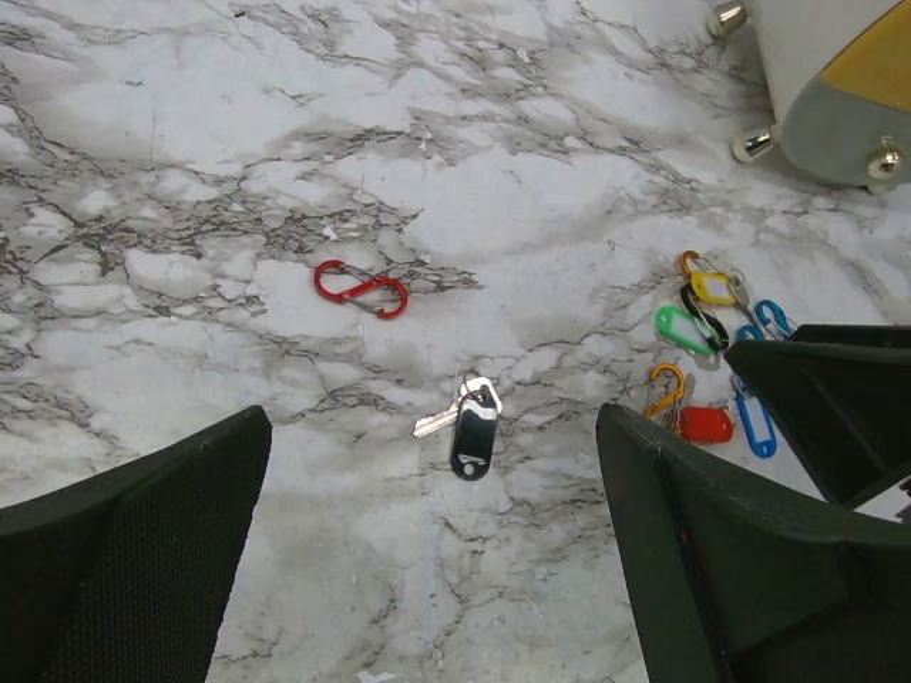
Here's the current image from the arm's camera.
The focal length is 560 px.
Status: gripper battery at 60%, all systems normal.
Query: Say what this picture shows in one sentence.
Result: It shows a gripper's view of a marble-patterned surface with a key, a red clip and a group of colourful tags and clips on it.
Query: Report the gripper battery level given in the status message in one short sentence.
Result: The gripper battery is at 60%.
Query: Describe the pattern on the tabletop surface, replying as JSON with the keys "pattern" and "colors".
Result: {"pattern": "marble-like veining", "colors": ["white", "grey"]}
Query: Under 90 mm from my fingertips to the black-tagged key at (476, 434)? Answer in JSON.
Result: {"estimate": false}
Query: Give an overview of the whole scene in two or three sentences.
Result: Dark gripper fingers reach in over a pale veined surface, where a red S-shaped clip and a key with a black tag lie apart from the rest. To the right is a cluster of colourful tags and clips, partly hidden by a dark part. A white and yellow object with shiny metal feet stands in the top right corner.
